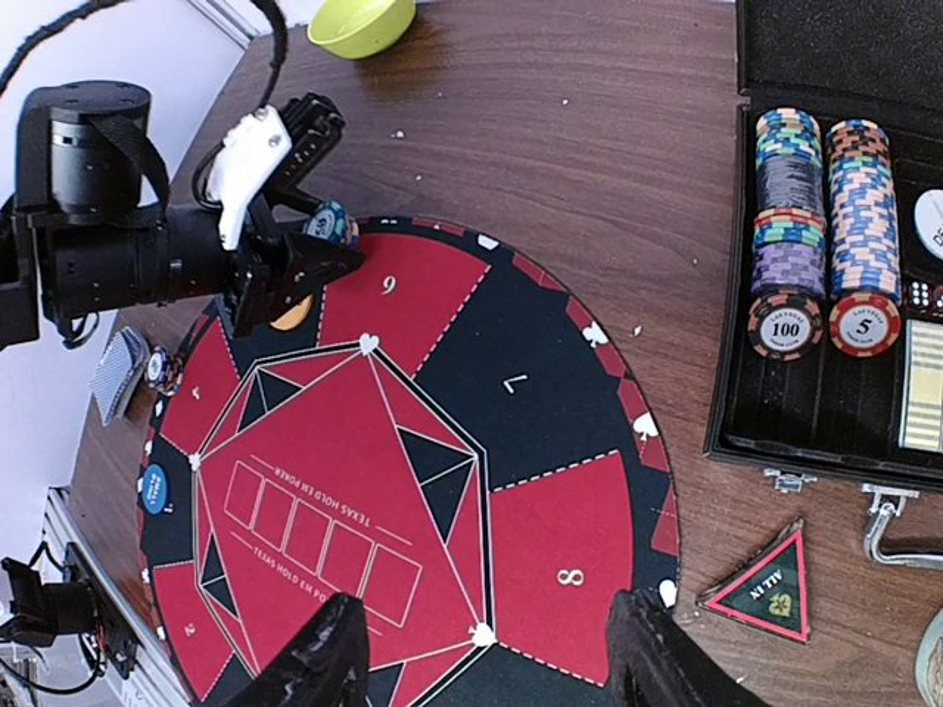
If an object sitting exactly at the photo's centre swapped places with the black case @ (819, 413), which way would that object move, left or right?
Right
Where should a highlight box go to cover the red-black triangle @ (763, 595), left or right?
Right
